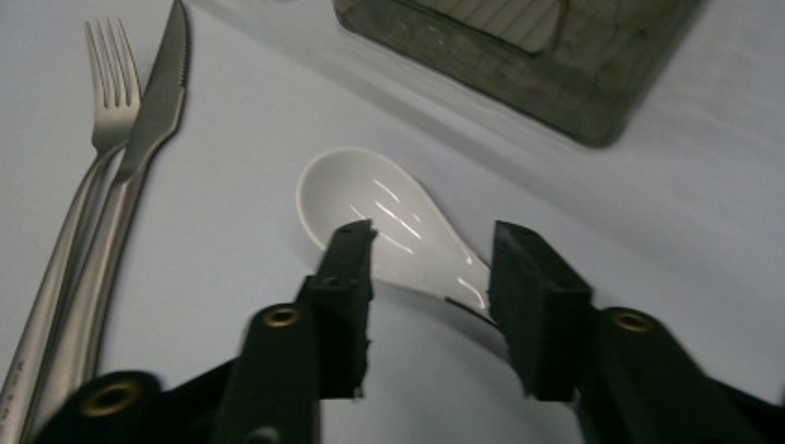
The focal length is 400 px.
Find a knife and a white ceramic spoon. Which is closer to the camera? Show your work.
Knife: pixel (158, 91), depth ~ 19.7 cm
White ceramic spoon: pixel (371, 202), depth ~ 15.2 cm
Depths: 15.2 < 19.7
Closer to the camera: white ceramic spoon
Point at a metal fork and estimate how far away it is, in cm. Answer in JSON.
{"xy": [102, 102], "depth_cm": 19.9}
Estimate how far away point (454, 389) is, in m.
0.127
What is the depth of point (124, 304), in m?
0.154
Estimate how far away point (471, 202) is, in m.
0.154
